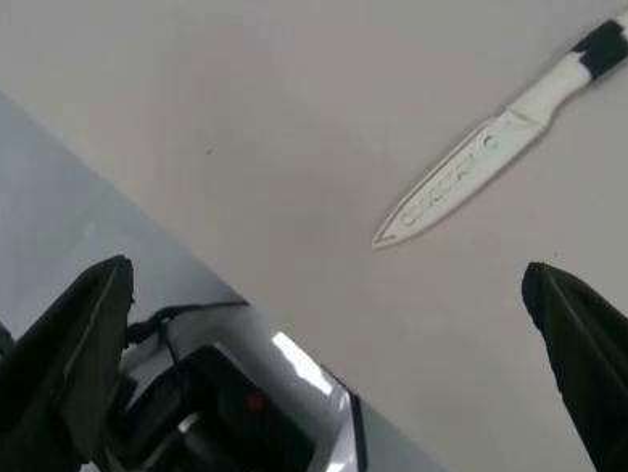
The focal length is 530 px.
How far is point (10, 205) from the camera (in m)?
1.483
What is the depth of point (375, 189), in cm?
33.1
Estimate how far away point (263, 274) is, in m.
0.338
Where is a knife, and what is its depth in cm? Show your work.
Location: (512, 132)
Edge pixels: (509, 105), (538, 137)
Apparent size = √((538 − 509)² + (137 − 105)²) = 43 px
True size ≈ 2.7 cm
Depth = focal length × true size / apparent size = 530 × 2.7 / 43 = 33.3 cm
